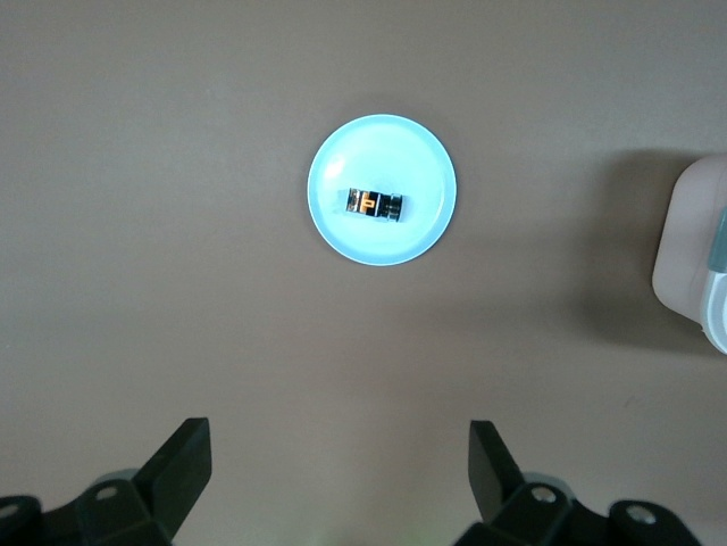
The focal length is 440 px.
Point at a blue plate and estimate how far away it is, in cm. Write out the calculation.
Location: (387, 154)
Edges: (382, 115), (382, 265)
Apparent size = 265 - 115 = 150 px
Real size ≈ 18.6 cm
Depth = focal length * real size / apparent size = 440 * 18.6 / 150 = 54.6 cm
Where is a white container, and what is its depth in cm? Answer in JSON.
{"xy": [690, 270], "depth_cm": 48.6}
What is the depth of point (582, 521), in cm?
10.1
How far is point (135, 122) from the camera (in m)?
0.561
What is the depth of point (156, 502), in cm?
11.4
